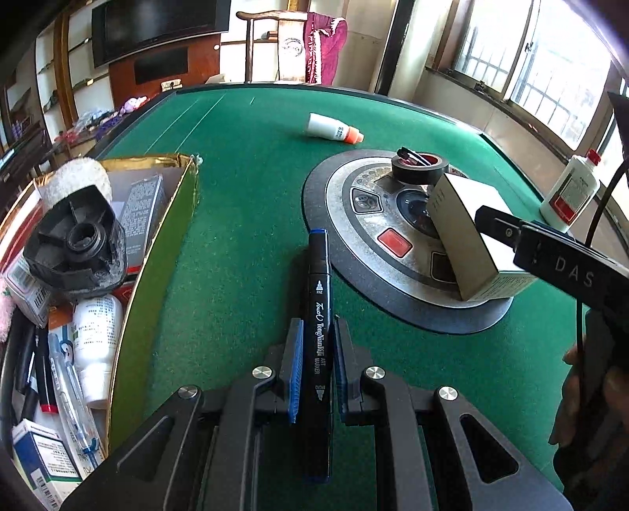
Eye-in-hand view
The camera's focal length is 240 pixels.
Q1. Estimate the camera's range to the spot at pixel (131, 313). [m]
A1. That's 0.078 metres.

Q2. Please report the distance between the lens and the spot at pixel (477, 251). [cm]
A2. I'd estimate 13.8 centimetres.

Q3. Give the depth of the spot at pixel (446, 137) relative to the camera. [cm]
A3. Around 36.5 centimetres.

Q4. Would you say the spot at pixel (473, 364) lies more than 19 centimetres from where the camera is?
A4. nope

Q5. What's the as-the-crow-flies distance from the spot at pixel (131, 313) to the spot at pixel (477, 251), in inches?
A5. Roughly 7.9 inches.

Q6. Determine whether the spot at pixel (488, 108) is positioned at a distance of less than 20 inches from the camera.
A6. nope

